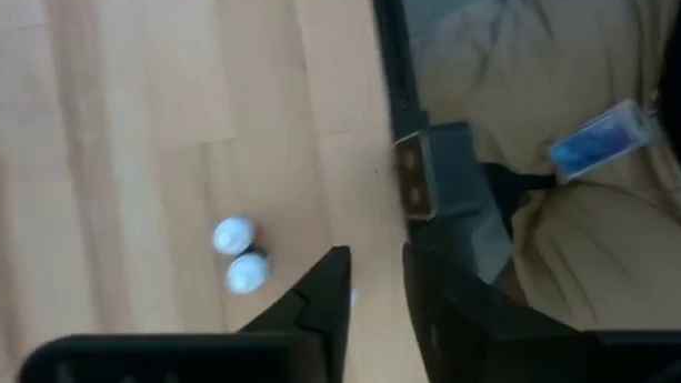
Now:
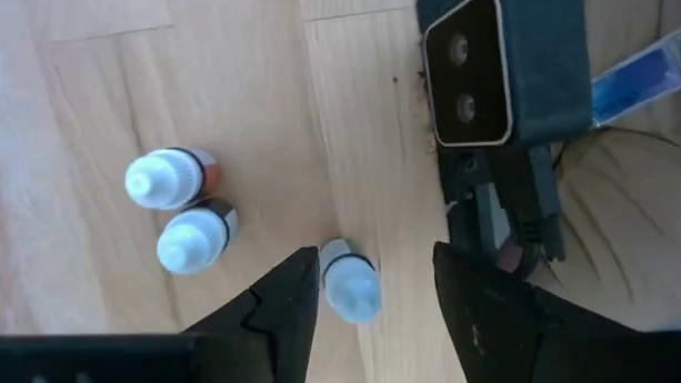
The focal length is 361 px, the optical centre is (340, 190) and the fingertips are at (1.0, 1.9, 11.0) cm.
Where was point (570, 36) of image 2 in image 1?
[466, 159]
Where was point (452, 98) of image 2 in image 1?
[408, 188]
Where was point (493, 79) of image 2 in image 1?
[423, 183]
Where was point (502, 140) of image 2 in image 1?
[430, 216]
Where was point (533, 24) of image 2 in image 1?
[444, 154]
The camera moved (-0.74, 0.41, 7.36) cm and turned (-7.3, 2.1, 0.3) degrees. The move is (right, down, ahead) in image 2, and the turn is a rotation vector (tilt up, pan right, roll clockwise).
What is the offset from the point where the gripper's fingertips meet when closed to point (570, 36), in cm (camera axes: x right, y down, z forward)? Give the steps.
In image 1: (466, 159)
Lens distortion: small
Without the rotation = (466, 159) rotated by (7.3, -2.1, -0.3) degrees = (453, 112)
Disparity in x = 453 - 570 = -117 px
Pixels from centre = 453 - 340 = 113 px
Depth = (focal length · move right - pixels from centre · move ahead) / disparity = (361 · (-0.74) - 113 · 7.36) / (-117) = (-267.14 - 831.68) / (-117) = -1098.82 / (-117) = 9.4 cm
Right of the camera = (x - centre x) · depth / focal length = (570 - 340) · 9.4 / 361 = 6.0 cm
Down from the camera = (y - centre y) · depth / focal length = (36 - 190) · 9.4 / 361 = -4.0 cm
From the fingertips = (right, down, depth) - fingertips = (6.0, -4.0, 9.4) - (1.0, 1.9, 11.0) = (5.0, -5.9, -1.6) cm
Between the fingers? no
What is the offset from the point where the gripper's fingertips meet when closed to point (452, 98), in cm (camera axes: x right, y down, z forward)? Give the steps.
In image 1: (408, 188)
Lens distortion: small
Without the rotation = (408, 188) rotated by (7.3, -2.1, -0.3) degrees = (395, 142)
Disparity in x = 395 - 452 = -57 px
Pixels from centre = 395 - 340 = 55 px
Depth = (focal length · move right - pixels from centre · move ahead) / disparity = (361 · (-0.74) - 55 · 7.36) / (-57) = (-267.14 - 404.8) / (-57) = -671.94 / (-57) = 11.8 cm
Right of the camera = (x - centre x) · depth / focal length = (452 - 340) · 11.8 / 361 = 3.7 cm
Down from the camera = (y - centre y) · depth / focal length = (98 - 190) · 11.8 / 361 = -3.0 cm
From the fingertips = (right, down, depth) - fingertips = (3.7, -3.0, 11.8) - (1.0, 1.9, 11.0) = (2.7, -4.9, 0.8) cm
Between the fingers? no
